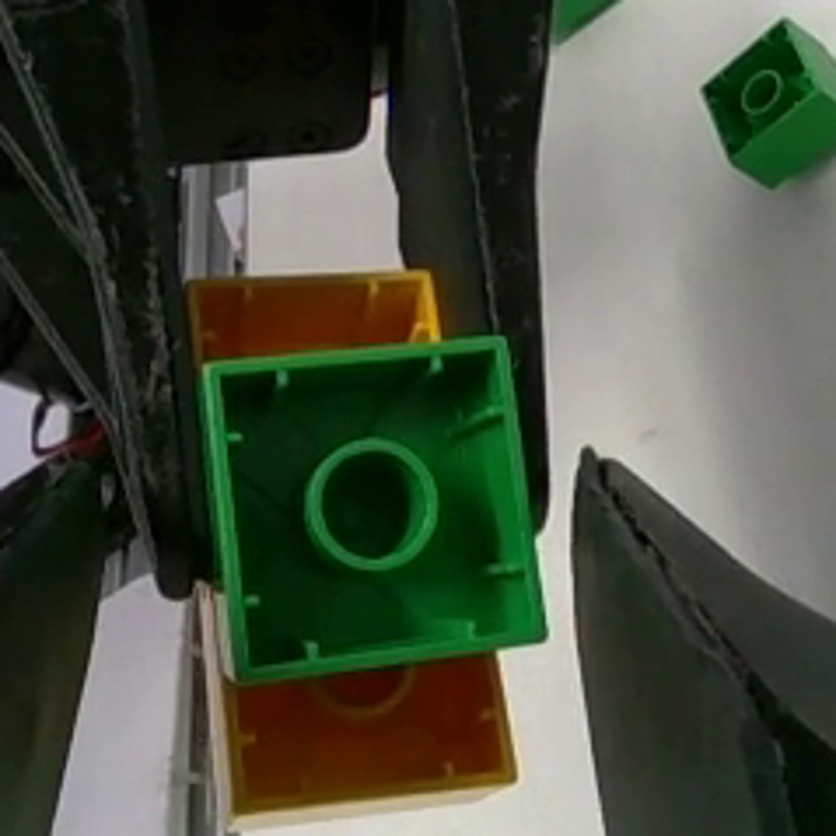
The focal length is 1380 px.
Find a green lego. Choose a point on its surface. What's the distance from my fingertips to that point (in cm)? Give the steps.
Where the fingertips would meet: at (338, 481), depth ≈ 14.9 cm
Green lego: at (781, 106), depth ≈ 36.9 cm
Ahead = object depth − fingertip depth = 36.9 − 14.9 = 22.0 cm
Right of the fingertips ≈ 11.0 cm
Down from the fingertips ≈ -7.6 cm
Straight-line distance = √(ahead² + right² + down²) = √(22.0² + 11.0² + (-7.6)²) = 25.7 cm
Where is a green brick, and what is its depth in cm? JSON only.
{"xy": [369, 480], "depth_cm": 14.5}
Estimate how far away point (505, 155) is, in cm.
15.8
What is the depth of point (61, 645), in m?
0.127
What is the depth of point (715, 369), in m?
0.382
